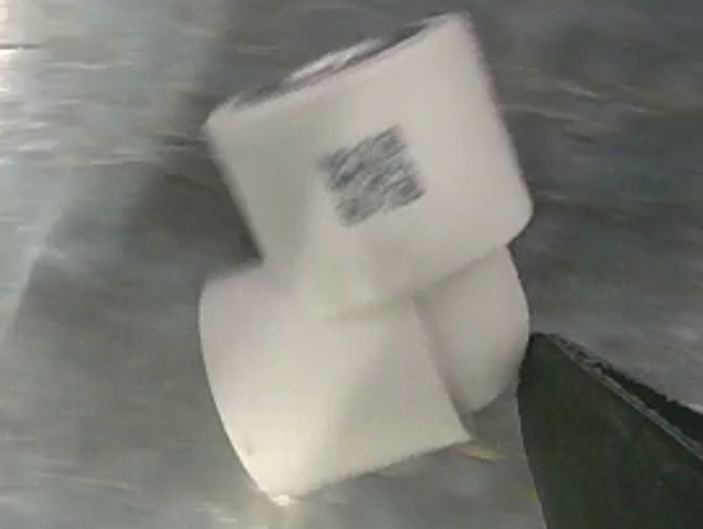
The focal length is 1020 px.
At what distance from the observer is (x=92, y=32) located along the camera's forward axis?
156 millimetres

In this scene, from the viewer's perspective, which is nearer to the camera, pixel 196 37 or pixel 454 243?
pixel 454 243

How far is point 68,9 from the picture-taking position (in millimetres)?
155

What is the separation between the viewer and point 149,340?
170mm

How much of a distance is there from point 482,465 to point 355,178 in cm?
7.1

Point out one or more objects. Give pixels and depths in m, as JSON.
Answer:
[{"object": "white plastic elbow fitting", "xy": [365, 256], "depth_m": 0.129}]

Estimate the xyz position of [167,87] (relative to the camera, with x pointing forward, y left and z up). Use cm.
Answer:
(15.8, 2.9, 2.8)

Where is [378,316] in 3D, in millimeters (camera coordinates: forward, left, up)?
(135, -3, -7)

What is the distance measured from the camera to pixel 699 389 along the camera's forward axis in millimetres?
173

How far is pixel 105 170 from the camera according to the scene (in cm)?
16.2

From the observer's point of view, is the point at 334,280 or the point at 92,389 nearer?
the point at 334,280

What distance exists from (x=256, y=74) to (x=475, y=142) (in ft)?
0.144

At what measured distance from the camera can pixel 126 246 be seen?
0.166 m

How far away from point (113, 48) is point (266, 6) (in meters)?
0.025

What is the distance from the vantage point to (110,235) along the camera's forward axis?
165 millimetres

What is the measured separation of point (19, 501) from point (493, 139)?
10.8 cm

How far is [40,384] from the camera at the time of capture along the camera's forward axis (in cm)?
17.3

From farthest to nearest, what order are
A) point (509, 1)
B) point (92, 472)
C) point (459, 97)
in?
1. point (92, 472)
2. point (509, 1)
3. point (459, 97)
